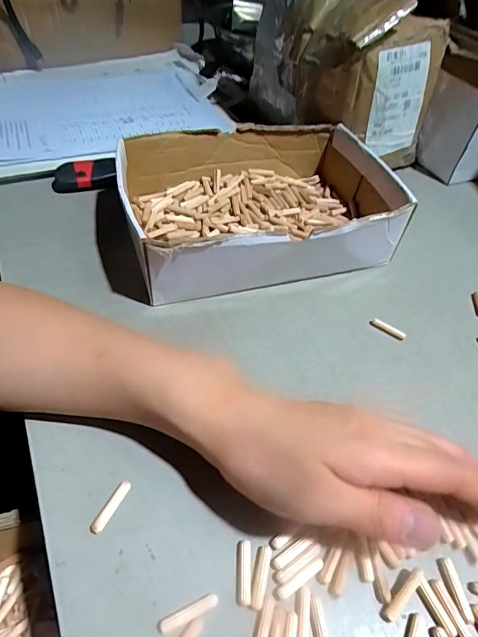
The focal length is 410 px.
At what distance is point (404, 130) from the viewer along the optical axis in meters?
0.445

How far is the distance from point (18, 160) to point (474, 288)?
0.480 metres

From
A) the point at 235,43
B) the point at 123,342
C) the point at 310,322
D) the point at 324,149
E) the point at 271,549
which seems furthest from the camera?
the point at 235,43

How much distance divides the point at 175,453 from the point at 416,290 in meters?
0.254

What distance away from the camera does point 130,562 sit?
215 millimetres

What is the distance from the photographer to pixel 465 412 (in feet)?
0.959

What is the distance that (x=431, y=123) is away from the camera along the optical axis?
19.22 inches

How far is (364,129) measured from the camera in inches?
16.84

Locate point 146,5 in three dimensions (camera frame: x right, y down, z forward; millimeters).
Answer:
(-134, -453, 586)

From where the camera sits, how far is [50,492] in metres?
0.234

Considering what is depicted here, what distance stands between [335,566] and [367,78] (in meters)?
0.411

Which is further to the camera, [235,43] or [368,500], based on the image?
[235,43]

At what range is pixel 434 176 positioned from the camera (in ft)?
1.612

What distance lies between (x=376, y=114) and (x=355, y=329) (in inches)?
9.42

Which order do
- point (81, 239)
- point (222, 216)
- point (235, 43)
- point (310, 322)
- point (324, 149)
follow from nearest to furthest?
1. point (310, 322)
2. point (222, 216)
3. point (324, 149)
4. point (81, 239)
5. point (235, 43)

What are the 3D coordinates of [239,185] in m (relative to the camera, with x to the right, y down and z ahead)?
(0.001, -0.135, 0.412)

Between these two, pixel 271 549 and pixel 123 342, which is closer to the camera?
pixel 271 549

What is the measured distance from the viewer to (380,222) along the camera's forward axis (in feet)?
1.074

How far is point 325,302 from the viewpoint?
35.3 centimetres

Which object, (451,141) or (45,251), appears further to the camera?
(45,251)

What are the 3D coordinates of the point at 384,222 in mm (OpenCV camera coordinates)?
(119, -78, 330)

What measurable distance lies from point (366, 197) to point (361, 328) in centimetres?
14.9

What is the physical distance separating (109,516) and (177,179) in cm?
30.9
